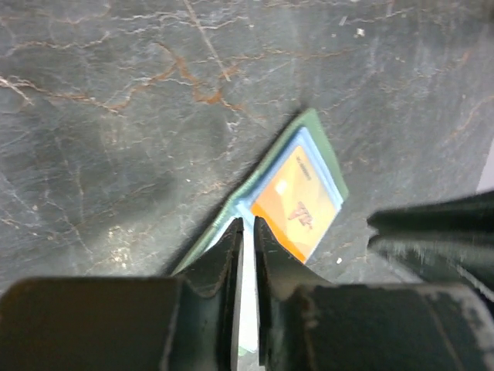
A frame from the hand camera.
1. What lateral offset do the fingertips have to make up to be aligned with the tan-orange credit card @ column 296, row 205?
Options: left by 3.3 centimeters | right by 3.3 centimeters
right by 3.3 centimeters
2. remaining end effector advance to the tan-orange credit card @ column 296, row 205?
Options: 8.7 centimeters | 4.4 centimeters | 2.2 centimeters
4.4 centimeters
